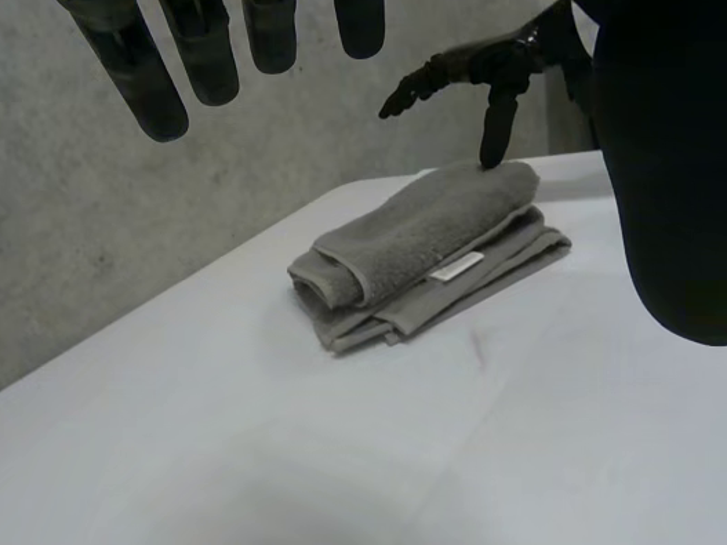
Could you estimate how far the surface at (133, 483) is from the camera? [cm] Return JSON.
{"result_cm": 36.1}
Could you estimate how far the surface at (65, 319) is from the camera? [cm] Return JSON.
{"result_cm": 65.5}
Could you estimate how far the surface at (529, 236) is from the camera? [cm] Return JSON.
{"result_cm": 46.6}
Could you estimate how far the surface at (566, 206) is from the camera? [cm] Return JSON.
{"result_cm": 54.2}
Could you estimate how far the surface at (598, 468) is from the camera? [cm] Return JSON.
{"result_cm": 25.4}
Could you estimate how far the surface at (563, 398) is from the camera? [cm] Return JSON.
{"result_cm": 30.4}
